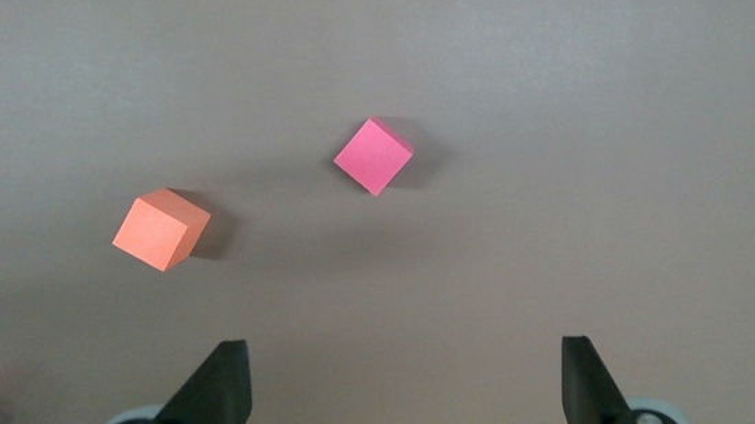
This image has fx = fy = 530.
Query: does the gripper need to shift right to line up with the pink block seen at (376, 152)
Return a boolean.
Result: False
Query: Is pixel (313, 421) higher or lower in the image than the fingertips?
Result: Lower
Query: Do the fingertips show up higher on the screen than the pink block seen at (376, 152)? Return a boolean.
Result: False
